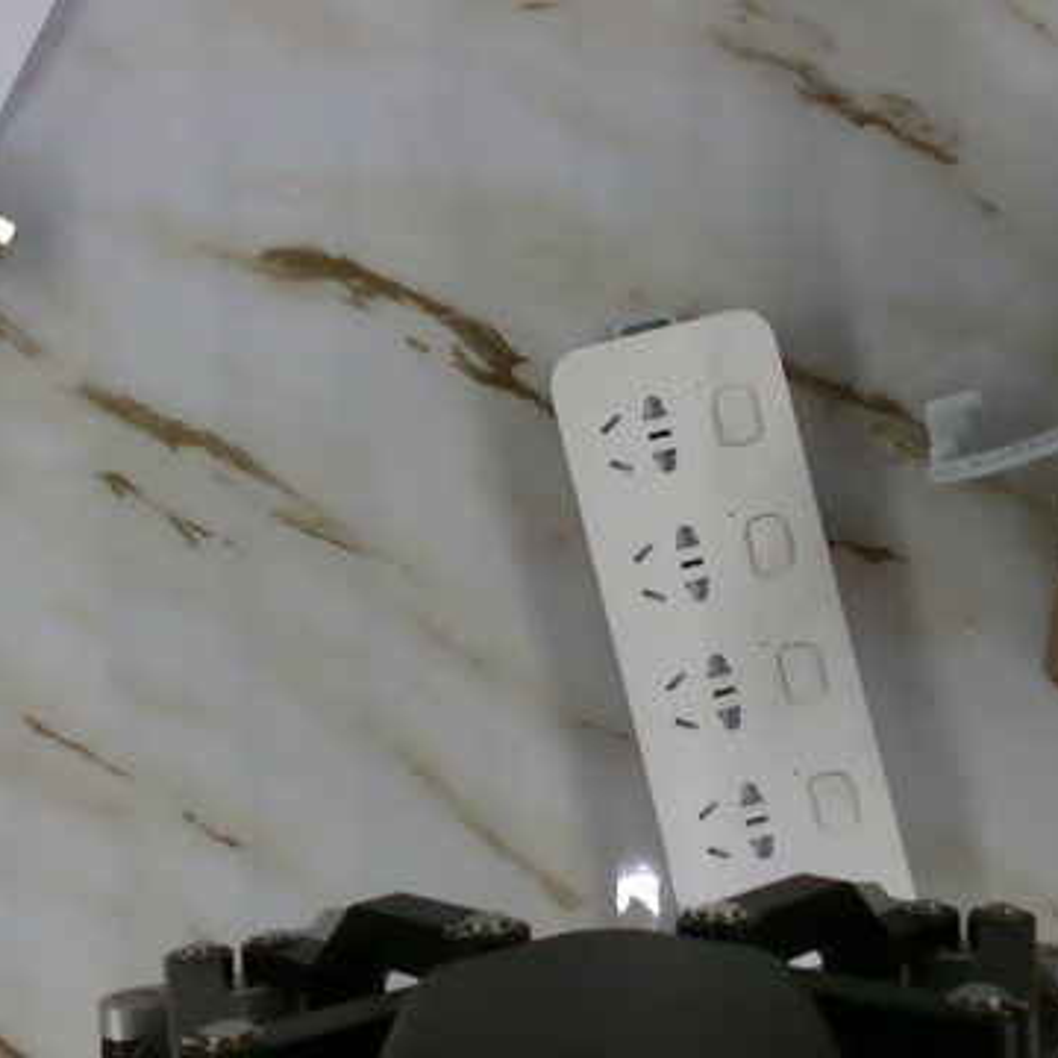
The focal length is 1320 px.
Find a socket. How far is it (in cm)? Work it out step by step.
Pixel: (706, 539)
Edges: (618, 652), (838, 597)
Span in pixels = sqrt((838 - 618)^2 + (652 - 597)^2) = 227 px
Physical span: about 7.3 cm
Distance from the camera = focal length * physical span / span in pixels = 1320 * 7.3 / 227 = 42.4 cm
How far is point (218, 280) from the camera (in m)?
0.45
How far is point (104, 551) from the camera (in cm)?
45.1
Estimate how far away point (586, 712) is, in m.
0.46
